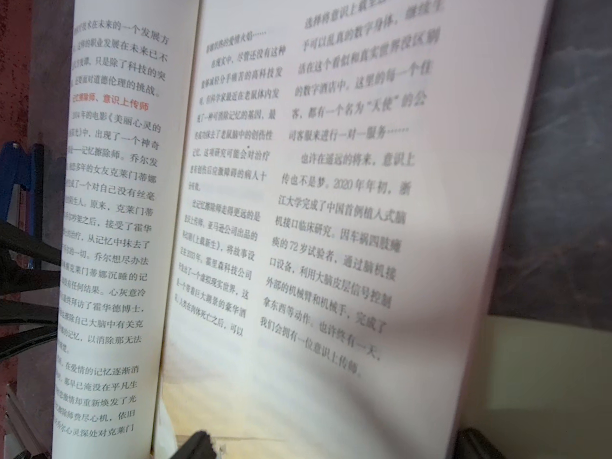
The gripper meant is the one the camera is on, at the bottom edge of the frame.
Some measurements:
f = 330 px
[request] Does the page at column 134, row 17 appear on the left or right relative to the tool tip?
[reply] left
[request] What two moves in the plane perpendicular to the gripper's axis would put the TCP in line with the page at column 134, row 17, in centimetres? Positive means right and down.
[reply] [-10.1, -11.9]
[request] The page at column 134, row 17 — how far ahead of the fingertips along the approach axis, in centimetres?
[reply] 13.7
